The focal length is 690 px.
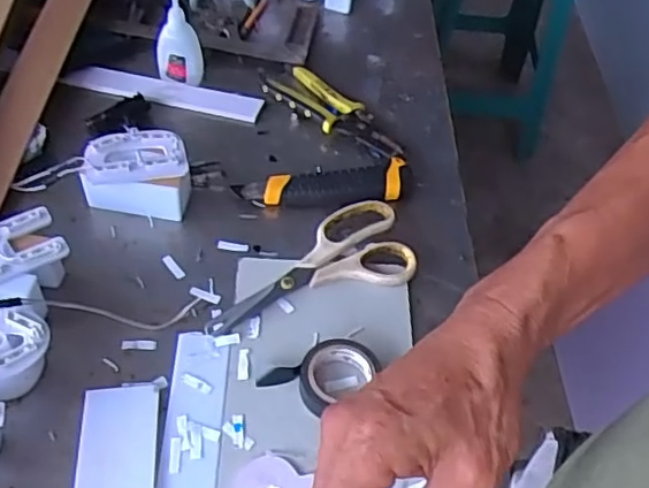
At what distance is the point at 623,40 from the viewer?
1.749m

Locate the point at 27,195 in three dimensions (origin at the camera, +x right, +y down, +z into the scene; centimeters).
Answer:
(-25.3, -4.2, 58.7)

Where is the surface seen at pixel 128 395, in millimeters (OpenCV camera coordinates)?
(-139, 107, 489)

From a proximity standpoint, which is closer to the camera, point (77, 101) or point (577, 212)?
point (577, 212)

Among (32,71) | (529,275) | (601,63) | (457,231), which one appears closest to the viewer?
(529,275)

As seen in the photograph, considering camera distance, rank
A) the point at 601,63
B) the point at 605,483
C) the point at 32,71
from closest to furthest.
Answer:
1. the point at 605,483
2. the point at 32,71
3. the point at 601,63

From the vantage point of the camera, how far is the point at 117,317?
1.720 ft

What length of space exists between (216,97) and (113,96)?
103 millimetres

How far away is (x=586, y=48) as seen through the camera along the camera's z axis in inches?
68.46

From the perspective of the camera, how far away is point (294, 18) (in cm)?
80.4

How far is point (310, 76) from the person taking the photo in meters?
0.713

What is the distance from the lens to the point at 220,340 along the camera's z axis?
1.710ft

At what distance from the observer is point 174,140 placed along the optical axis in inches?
23.01

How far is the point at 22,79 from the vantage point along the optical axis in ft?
2.252

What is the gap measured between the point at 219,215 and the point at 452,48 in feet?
4.798

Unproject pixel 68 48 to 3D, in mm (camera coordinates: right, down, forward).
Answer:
(-257, -196, 694)

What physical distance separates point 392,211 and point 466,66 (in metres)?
1.487

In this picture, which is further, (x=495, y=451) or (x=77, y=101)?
(x=77, y=101)

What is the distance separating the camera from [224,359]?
513 millimetres

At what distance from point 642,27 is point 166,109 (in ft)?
4.869

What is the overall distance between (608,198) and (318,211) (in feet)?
1.052

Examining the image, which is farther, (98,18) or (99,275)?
(98,18)

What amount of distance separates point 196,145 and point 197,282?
0.157 metres
